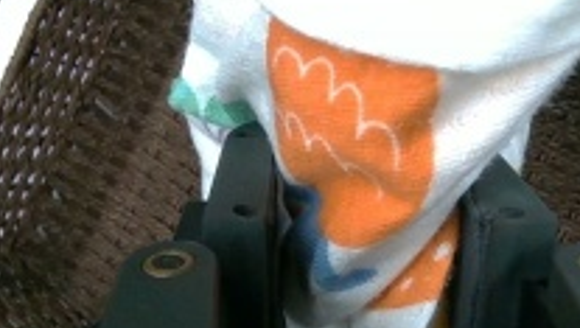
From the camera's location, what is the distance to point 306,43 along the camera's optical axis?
0.075 m

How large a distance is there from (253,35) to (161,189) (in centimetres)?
26.1

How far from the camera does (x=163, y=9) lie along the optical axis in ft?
1.105

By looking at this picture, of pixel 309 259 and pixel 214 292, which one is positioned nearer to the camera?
pixel 214 292

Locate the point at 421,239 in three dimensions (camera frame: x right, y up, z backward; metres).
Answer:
(0.019, -0.011, -0.085)

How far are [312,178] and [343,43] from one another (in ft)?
0.077

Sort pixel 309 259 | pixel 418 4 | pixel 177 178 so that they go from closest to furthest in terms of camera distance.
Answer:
pixel 418 4, pixel 309 259, pixel 177 178

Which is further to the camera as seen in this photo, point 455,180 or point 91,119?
point 91,119

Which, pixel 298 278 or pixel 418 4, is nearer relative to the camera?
pixel 418 4

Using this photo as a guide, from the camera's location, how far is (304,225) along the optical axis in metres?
0.092

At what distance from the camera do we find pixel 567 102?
0.908 feet

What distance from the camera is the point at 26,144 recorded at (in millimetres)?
332

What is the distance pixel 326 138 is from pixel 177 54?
0.891 feet

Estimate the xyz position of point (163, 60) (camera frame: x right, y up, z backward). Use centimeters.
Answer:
(-6.9, 5.7, -33.8)

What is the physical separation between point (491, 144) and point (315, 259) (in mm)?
31

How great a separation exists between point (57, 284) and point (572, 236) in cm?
28.8

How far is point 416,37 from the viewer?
0.219 ft

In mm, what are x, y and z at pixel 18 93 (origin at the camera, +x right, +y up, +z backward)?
(-135, 35, -307)

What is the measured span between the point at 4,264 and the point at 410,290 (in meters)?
0.330

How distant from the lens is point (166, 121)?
34.0cm

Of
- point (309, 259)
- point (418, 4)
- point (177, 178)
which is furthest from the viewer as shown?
point (177, 178)

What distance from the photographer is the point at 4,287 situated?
1.126 ft

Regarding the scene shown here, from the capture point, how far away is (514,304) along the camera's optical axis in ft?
0.270
